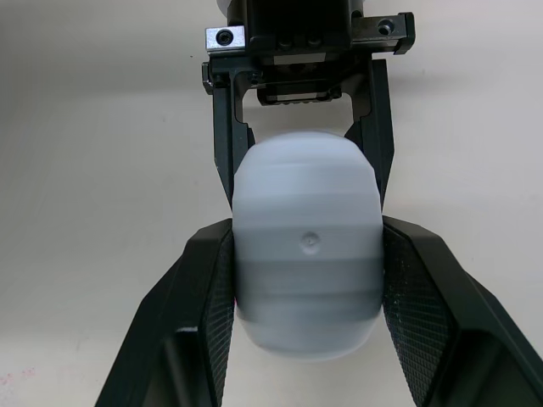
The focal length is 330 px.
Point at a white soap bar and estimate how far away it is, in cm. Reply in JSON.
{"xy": [306, 205], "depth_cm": 8.2}
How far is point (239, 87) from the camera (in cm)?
14.3
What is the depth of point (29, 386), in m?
0.182
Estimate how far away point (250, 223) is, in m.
0.086
